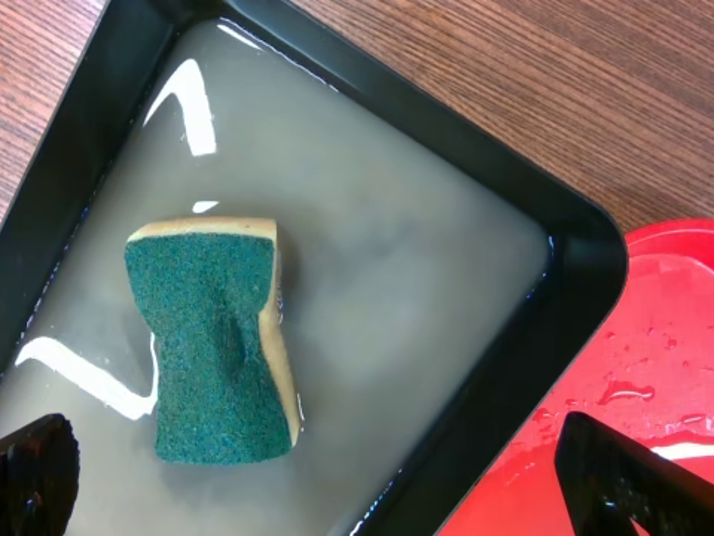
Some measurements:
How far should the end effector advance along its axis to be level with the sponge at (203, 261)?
0.084 meters
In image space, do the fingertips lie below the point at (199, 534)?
No
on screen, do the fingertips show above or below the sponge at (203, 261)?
Below
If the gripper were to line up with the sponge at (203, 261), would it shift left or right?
Left
